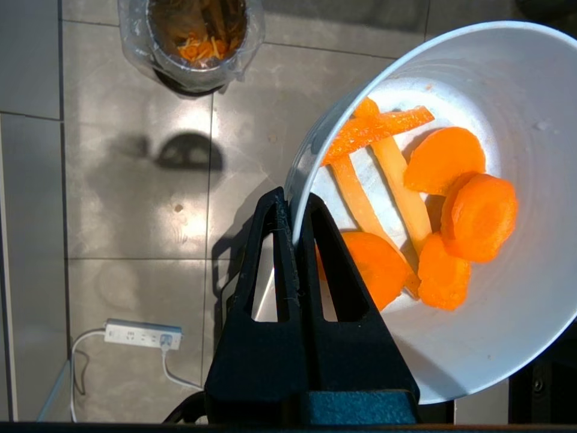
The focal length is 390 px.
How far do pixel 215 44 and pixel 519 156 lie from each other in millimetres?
934

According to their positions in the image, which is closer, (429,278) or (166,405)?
(429,278)

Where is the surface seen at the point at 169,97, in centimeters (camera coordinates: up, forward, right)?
(30.5, 98.1, -30.5)

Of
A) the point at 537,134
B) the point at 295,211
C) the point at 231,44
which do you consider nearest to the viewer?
the point at 295,211

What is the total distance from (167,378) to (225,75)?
2.911ft

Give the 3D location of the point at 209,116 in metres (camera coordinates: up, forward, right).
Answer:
(0.262, 1.020, -0.208)

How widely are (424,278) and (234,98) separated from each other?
3.149 feet

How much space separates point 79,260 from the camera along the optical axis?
1.001 m

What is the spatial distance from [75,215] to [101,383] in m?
0.503

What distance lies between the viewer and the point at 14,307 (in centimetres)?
61.6

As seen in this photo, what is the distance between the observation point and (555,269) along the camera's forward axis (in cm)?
14.3

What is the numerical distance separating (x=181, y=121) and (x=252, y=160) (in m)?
0.216

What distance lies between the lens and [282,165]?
1100mm

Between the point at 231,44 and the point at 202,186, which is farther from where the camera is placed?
the point at 202,186

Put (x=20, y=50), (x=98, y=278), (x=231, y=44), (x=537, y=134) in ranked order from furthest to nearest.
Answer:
(x=98, y=278)
(x=231, y=44)
(x=20, y=50)
(x=537, y=134)

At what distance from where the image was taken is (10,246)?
1.968 ft

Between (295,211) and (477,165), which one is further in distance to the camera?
(477,165)

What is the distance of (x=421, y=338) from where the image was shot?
0.510ft

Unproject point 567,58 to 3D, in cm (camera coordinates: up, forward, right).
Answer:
(4.4, 11.6, 7.8)

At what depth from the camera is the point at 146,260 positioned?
1052 millimetres

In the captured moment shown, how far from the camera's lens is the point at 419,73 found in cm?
13.4

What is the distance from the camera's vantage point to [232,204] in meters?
1.085

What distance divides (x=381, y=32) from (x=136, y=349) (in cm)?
113.2
